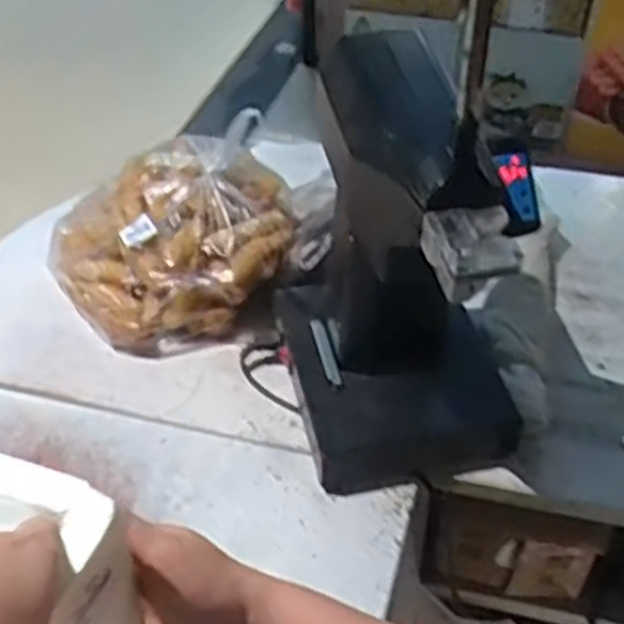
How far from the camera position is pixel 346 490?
2.770ft

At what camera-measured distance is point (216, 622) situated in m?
0.435

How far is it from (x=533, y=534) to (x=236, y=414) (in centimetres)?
35.4

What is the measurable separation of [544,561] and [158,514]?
528 millimetres

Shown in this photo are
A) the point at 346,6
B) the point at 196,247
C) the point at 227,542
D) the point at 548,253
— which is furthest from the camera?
the point at 346,6

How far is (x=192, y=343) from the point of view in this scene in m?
1.019

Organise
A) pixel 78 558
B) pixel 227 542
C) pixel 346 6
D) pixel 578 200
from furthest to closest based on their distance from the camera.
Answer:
pixel 346 6
pixel 578 200
pixel 227 542
pixel 78 558

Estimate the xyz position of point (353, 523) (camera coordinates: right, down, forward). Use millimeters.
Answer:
(40, 206, 823)

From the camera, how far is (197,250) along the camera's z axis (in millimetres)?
977

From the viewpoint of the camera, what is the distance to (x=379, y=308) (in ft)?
2.806

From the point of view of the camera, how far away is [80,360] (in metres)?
0.986

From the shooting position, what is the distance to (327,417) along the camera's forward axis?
846mm

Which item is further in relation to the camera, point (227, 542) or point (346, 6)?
point (346, 6)

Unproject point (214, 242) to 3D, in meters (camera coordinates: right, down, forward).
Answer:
(-0.110, -0.079, 0.980)

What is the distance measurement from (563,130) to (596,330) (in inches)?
68.90

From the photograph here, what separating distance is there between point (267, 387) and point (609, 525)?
0.393 m

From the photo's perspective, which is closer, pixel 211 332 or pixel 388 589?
pixel 388 589

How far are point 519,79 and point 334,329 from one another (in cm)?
182.3

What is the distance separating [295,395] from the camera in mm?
941

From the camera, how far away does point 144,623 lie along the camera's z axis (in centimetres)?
46.2

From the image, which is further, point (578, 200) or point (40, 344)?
point (578, 200)

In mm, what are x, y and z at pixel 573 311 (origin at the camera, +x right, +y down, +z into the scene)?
(324, -1, 1054)
